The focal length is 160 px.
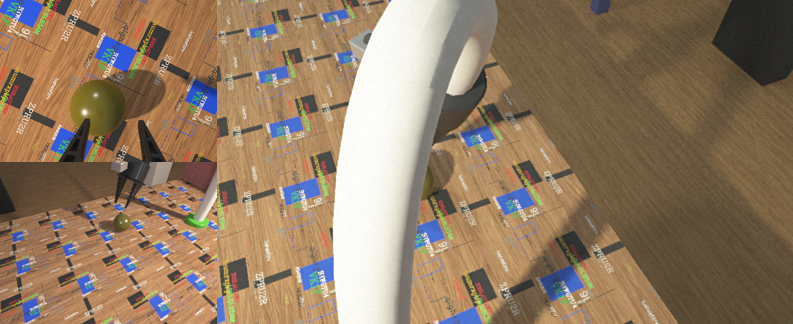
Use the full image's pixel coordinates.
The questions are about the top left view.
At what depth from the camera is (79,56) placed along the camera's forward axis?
240mm

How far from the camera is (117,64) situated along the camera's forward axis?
0.242 m

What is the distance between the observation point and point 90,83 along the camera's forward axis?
0.191m

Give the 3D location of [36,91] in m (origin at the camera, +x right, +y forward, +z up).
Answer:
(-0.105, 0.242, -0.015)

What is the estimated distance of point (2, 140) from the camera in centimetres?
24.5

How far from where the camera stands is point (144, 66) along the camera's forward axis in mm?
242

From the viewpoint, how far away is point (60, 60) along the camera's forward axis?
24.0 centimetres

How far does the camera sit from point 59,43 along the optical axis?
23.9 cm

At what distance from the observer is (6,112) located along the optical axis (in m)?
0.243

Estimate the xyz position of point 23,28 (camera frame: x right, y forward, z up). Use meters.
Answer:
(-0.123, 0.237, 0.076)

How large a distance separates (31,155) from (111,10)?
0.803 ft
